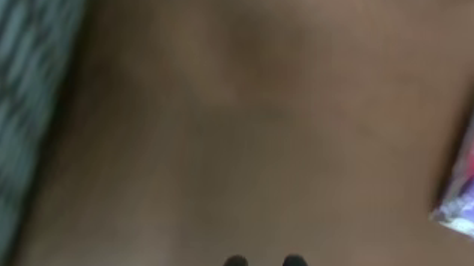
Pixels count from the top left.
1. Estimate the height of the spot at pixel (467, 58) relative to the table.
0mm.
